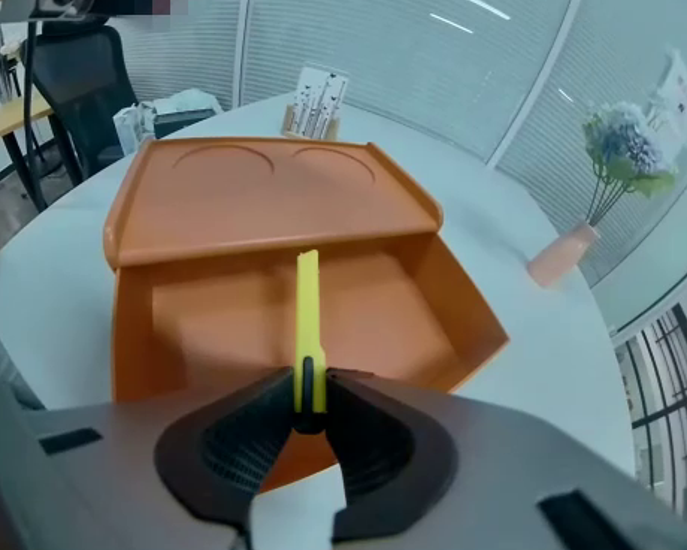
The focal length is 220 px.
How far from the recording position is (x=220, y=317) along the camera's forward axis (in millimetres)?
151

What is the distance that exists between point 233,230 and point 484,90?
97.3 centimetres

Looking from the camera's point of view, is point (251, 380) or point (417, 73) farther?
point (417, 73)

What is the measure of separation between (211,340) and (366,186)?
7.27 inches

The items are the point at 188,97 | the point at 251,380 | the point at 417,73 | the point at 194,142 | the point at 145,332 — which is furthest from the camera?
the point at 188,97

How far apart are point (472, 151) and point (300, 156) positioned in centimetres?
88.2

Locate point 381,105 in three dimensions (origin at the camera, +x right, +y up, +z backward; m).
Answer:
(0.163, 0.633, -0.723)

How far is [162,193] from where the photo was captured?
11.9cm

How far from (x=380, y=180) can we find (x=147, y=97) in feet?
4.83

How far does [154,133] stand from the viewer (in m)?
0.57

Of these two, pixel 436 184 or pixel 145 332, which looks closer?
pixel 145 332

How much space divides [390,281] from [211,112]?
993 mm

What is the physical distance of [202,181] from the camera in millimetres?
139

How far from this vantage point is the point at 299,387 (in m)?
0.11

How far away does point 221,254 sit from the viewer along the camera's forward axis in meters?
0.12

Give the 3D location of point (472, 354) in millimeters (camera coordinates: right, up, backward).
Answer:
(116, -71, -188)

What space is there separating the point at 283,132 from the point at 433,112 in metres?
0.64

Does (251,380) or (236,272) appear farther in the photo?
(236,272)

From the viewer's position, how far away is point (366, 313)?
19.7 centimetres

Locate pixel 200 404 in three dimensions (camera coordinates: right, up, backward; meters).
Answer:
(-0.045, -0.044, -0.060)

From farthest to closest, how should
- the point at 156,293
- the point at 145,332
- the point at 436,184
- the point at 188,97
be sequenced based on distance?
the point at 188,97 > the point at 436,184 > the point at 156,293 > the point at 145,332

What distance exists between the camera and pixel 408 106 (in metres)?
0.71

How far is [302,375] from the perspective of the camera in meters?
0.11
